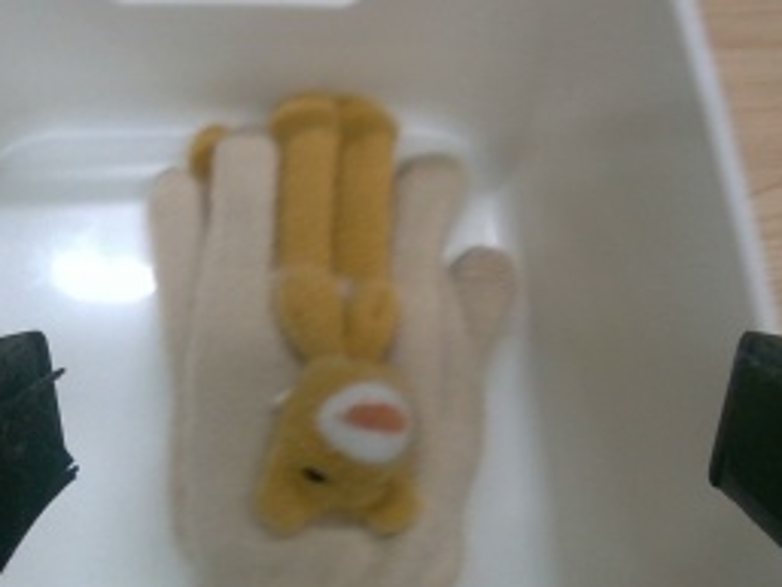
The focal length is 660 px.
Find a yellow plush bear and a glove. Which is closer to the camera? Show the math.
Yellow plush bear: at (339, 463), depth: about 14.8 cm
Glove: at (305, 281), depth: about 17.7 cm
Depths: 14.8 < 17.7
Closer to the camera: yellow plush bear
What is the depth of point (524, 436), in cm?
21.7
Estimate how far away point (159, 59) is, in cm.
19.6
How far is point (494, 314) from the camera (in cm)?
21.3
